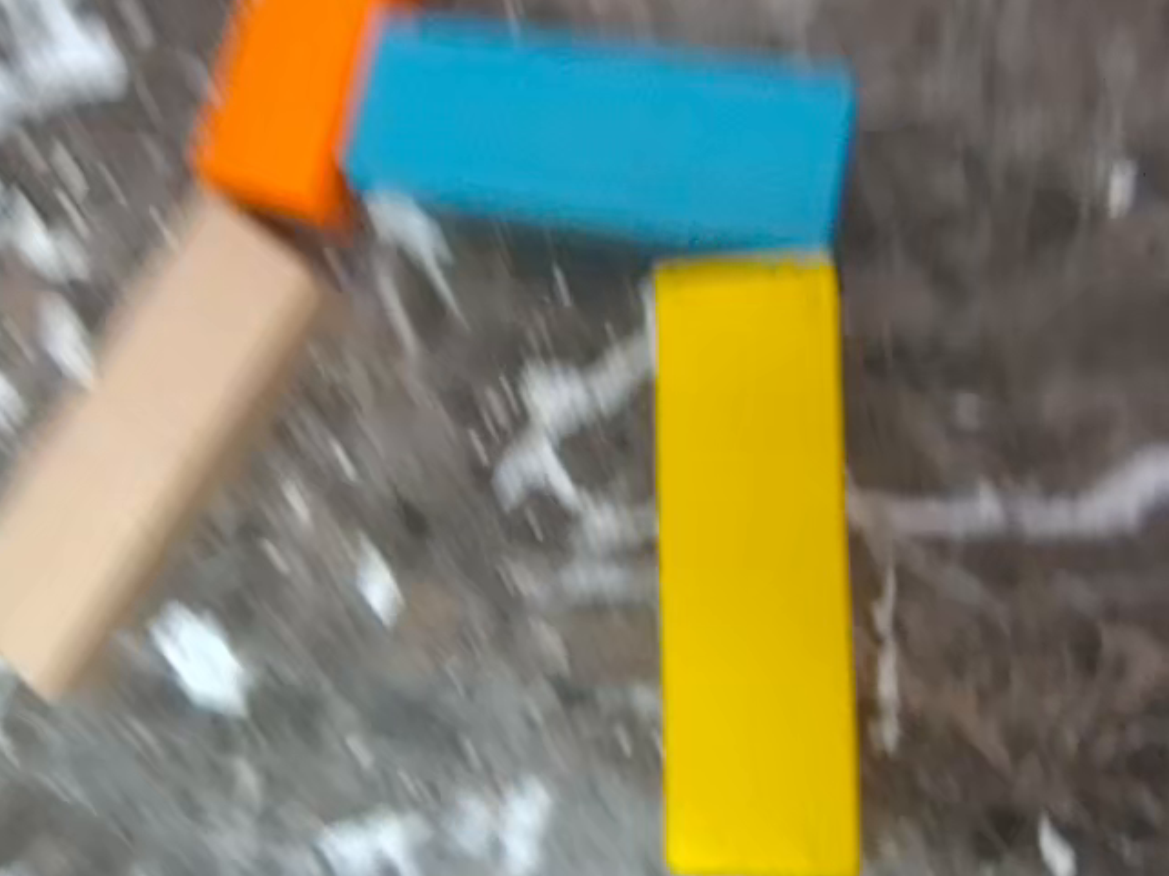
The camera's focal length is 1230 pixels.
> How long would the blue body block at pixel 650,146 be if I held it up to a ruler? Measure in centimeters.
8.8 centimeters
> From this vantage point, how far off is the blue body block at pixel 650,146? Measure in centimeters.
20.9 centimeters
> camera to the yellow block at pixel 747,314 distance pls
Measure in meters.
0.201 meters
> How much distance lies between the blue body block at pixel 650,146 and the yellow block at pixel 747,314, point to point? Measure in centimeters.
3.2 centimeters
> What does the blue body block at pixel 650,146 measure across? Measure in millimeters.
31 millimeters
